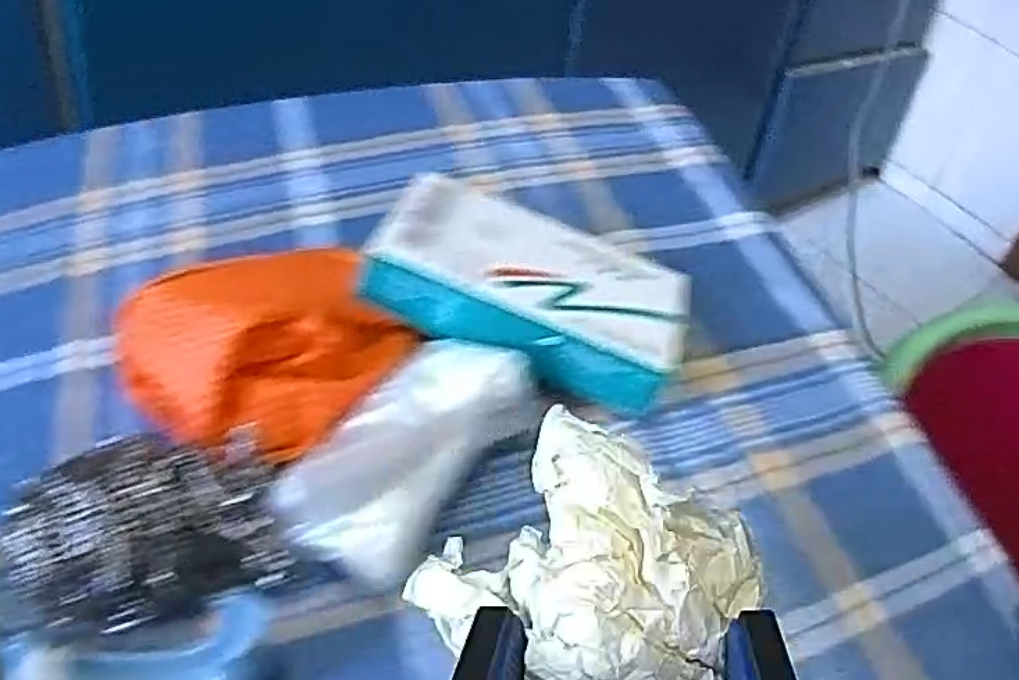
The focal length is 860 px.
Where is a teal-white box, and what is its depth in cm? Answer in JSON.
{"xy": [528, 298], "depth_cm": 22.9}
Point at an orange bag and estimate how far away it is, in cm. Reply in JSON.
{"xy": [237, 352], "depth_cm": 18.7}
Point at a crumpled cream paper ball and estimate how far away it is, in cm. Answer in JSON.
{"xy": [631, 632], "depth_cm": 10.5}
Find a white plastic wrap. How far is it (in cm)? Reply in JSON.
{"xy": [399, 447], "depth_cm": 19.7}
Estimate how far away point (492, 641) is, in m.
0.103
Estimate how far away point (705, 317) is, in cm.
28.3
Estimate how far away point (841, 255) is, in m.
1.292
